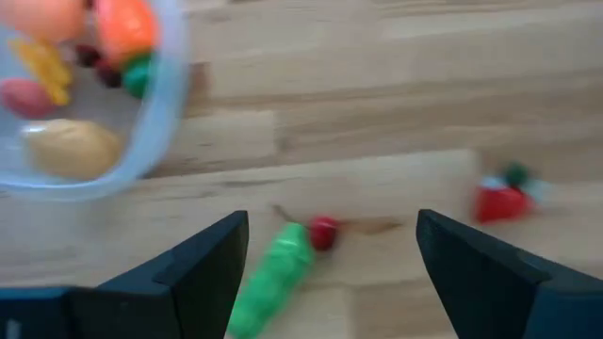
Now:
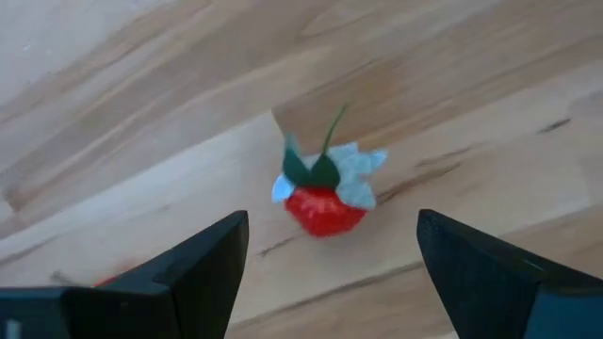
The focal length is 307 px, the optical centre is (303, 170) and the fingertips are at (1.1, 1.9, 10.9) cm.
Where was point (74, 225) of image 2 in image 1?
[315, 175]
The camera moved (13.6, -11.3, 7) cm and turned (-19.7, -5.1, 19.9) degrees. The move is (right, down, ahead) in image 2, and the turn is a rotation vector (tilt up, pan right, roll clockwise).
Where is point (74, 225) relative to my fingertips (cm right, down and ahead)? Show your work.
Same point in image 1: (315, 175)
Lens distortion: small
With the camera's turn undone = (315, 175) rotated by (19.7, 5.1, -19.9) degrees = (326, 58)
Shift in x = 326 - 74 = 252 px
Pixels from centre = 326 - 303 = 23 px
Depth = (focal length · move right - pixels from centre · move ahead) / shift = (307 · 13.6 - 23 · 7) / 252 = (4175.2 - 161) / 252 = 4014.2 / 252 = 15.9 cm
Right of the camera ≈ -12.0 cm
Down from the camera ≈ 2.9 cm
From the fingertips = (right, down, depth) - fingertips = (-12.0, 2.9, 15.9) - (1.1, 1.9, 10.9) = (-13.1, 1.0, 5.0) cm
Between the fingers? no
